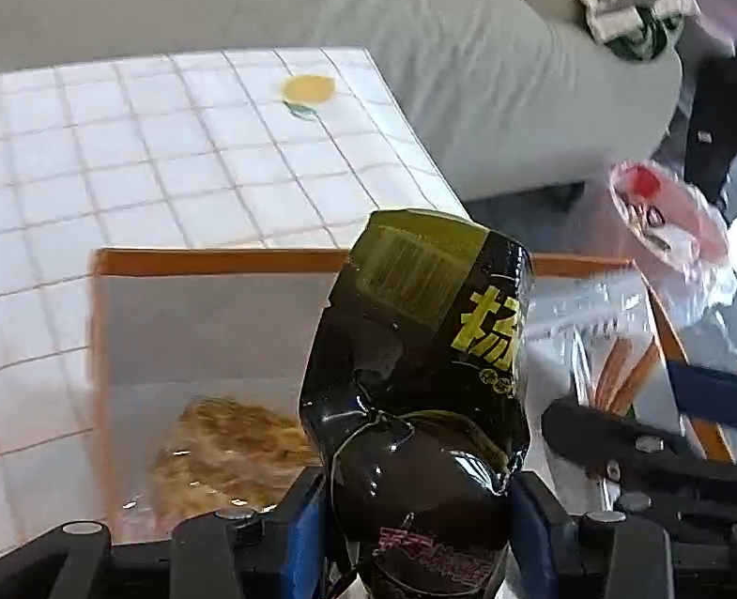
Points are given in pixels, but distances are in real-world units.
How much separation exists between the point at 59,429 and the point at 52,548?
0.271 meters

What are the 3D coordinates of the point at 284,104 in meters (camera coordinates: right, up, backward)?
(-0.068, 0.154, -0.541)

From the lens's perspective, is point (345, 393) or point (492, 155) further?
point (492, 155)

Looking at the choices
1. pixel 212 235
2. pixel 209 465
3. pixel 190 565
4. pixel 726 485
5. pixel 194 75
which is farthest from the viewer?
pixel 194 75

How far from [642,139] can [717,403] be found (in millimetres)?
949

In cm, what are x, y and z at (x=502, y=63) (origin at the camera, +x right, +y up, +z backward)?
(15.7, 28.3, -79.5)

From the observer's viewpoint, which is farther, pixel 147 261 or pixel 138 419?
pixel 138 419

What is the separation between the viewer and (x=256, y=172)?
1.592 ft

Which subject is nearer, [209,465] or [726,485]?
[726,485]

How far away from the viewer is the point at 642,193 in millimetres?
1025

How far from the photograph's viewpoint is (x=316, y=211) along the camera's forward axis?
0.482 meters

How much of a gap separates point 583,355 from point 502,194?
0.851m

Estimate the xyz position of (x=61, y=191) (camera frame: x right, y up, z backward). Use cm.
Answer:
(-19.8, 7.0, -41.8)

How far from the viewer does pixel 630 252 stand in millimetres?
896

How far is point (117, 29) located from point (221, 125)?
0.148m

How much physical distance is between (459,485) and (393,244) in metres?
0.048

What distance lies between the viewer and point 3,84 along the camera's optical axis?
45.7cm

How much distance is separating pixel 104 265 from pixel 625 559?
237 mm

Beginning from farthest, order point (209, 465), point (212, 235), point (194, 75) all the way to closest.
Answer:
point (194, 75)
point (212, 235)
point (209, 465)

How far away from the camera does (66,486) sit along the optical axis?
31.3cm

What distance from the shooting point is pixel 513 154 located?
897 mm

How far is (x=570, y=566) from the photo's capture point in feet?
0.312

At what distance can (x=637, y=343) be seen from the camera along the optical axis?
0.206 m
